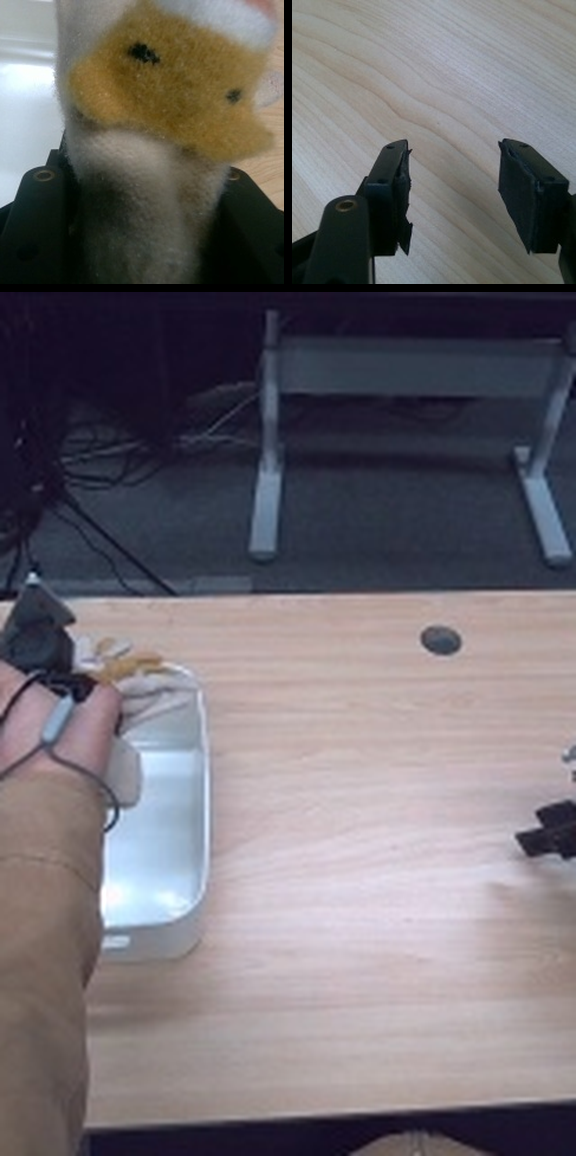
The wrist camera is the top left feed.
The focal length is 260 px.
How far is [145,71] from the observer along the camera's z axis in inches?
2.67

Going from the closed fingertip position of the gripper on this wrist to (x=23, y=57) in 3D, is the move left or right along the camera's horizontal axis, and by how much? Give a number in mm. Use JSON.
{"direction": "left", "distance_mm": 99}

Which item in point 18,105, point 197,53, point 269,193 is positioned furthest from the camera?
point 269,193

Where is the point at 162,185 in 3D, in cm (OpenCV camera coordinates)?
(0.5, 1.1, 6.9)

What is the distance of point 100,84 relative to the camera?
0.07 m

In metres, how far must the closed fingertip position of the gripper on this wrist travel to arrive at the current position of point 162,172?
0.04

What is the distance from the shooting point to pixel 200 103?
0.07 metres

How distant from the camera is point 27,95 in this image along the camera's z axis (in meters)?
0.23

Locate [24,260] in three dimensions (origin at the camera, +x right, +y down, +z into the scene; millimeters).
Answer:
(-23, 24, 48)

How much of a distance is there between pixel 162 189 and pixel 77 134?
2.8cm

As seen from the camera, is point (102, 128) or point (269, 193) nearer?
point (102, 128)

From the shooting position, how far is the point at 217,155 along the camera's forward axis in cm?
7.1

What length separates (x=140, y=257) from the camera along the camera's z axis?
6.8 centimetres

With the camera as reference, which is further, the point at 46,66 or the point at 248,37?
the point at 46,66

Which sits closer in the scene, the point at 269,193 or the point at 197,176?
the point at 197,176

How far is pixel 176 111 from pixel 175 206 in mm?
25

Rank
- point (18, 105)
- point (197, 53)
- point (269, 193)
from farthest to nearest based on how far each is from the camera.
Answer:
point (269, 193) > point (18, 105) > point (197, 53)

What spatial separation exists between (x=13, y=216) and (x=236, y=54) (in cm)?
6.8

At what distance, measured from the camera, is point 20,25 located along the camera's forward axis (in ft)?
0.73

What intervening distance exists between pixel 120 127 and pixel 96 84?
13mm

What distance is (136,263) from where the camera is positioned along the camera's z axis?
0.222ft

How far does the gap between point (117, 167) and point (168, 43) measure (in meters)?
0.03

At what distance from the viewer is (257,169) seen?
31.7 cm

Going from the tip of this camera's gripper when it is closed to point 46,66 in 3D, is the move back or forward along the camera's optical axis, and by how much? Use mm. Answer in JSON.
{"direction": "forward", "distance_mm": 127}

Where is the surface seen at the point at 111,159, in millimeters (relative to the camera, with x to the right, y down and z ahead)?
(-8, 5, 69)

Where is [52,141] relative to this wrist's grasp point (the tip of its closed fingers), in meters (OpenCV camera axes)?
(-0.072, 0.004, 0.125)
